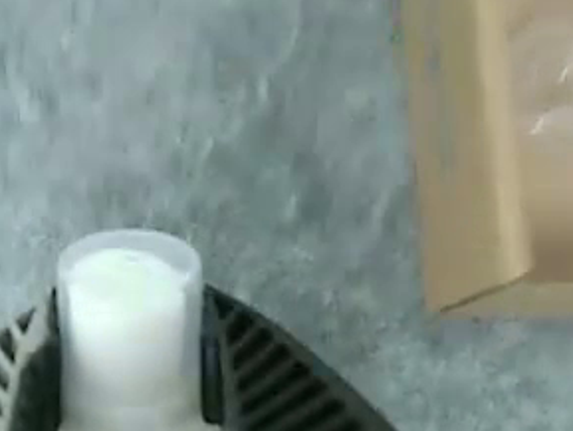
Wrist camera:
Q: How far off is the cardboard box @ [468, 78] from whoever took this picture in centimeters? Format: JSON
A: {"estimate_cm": 22.0}
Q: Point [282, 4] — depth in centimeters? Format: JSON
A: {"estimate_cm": 27.9}
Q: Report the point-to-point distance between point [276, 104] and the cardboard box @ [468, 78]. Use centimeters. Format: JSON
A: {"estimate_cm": 6.6}
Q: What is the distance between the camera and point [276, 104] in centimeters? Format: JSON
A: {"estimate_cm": 26.8}
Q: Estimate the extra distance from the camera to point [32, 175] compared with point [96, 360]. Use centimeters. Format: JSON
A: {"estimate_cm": 12.6}
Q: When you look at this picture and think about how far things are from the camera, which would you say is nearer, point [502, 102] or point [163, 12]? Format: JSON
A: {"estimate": "point [502, 102]"}
